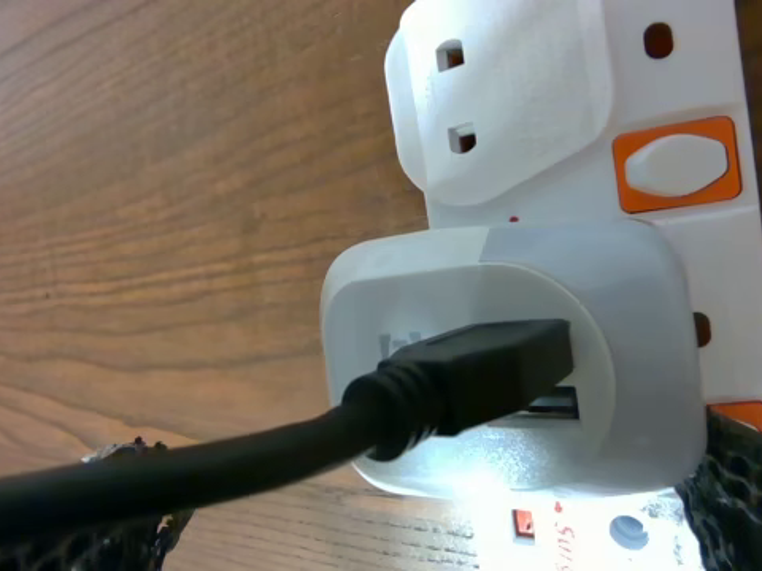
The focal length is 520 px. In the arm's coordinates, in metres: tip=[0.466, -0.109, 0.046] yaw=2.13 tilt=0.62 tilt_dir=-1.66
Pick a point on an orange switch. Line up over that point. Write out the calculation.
Orange switch: at (710, 129)
Going straight down, the gripper lands at: (395, 472)
Gap right in the picture ≈ 0.049 m
Gap up in the picture ≈ 0.063 m
Picture right, in the arm's axes = (cos(yaw), sin(yaw)) = (cos(2.13), sin(2.13)) = (-0.531, 0.848)
Picture up, in the arm's axes = (-sin(yaw), cos(yaw)) = (-0.848, -0.531)
Move = gap right * picture right + gap up * picture up = 0.049 * (-0.531, 0.848) + 0.063 * (-0.848, -0.531) = (-0.079, 0.008) m
Target = tip + move = (0.466, -0.109) + (-0.079, 0.008) = (0.387, -0.101) m
Distance to move = sqrt((-0.079)^2 + 0.008^2) = 0.079 m
Lined up already (within 0.02 m)? 0.079 >= 0.02, so no
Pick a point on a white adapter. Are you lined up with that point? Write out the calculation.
White adapter: at (421, 284)
Going straight down, the gripper lands at: (395, 472)
Gap right in the picture ≈ 0.008 m
Gap up in the picture ≈ 0.035 m
Picture right, in the arm's axes = (cos(yaw), sin(yaw)) = (cos(2.13), sin(2.13)) = (-0.531, 0.848)
Picture up, in the arm's axes = (-sin(yaw), cos(yaw)) = (-0.848, -0.531)
Move = gap right * picture right + gap up * picture up = 0.008 * (-0.531, 0.848) + 0.035 * (-0.848, -0.531) = (-0.034, -0.012) m
Target = tip + move = (0.466, -0.109) + (-0.034, -0.012) = (0.432, -0.121) m
Distance to move = sqrt((-0.034)^2 + (-0.012)^2) = 0.036 m
Lined up (within 0.02 m)? 0.036 >= 0.02, so no
